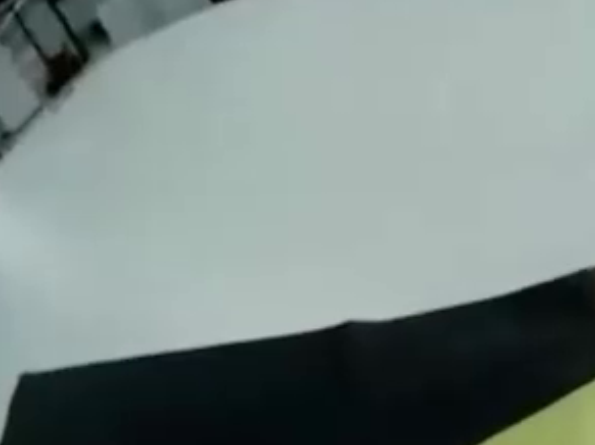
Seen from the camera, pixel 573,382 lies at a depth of 14.5 cm.
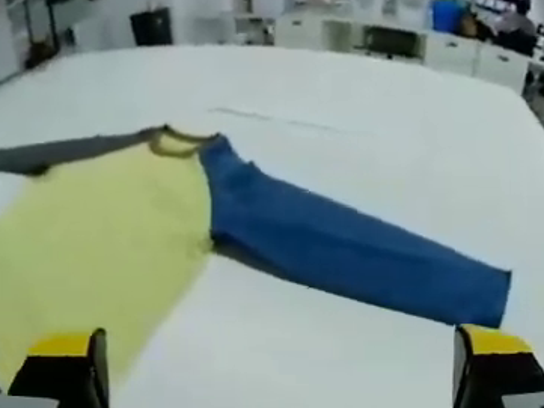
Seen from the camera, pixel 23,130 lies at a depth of 64.7 cm.
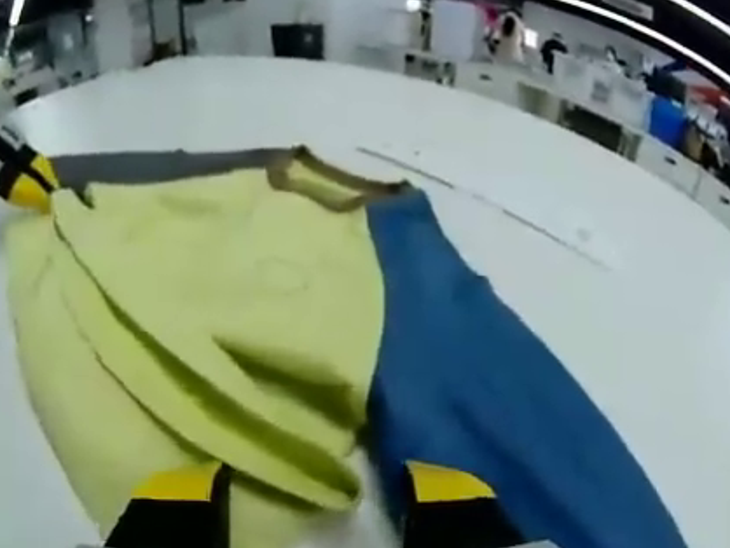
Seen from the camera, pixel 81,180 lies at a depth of 30.6 cm.
